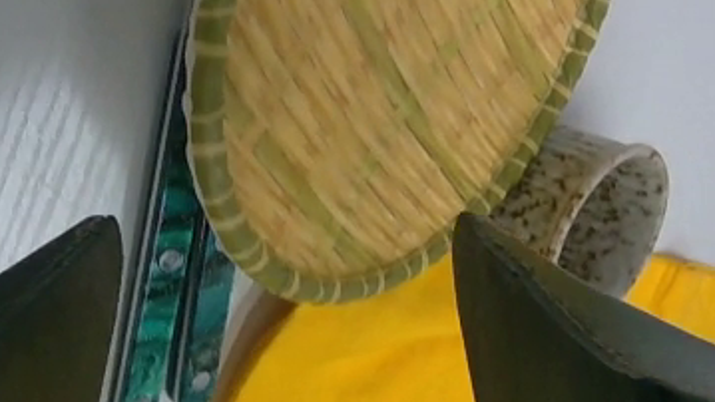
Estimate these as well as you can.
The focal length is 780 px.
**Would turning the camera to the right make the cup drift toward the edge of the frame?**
no

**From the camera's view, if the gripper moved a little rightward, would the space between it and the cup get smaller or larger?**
smaller

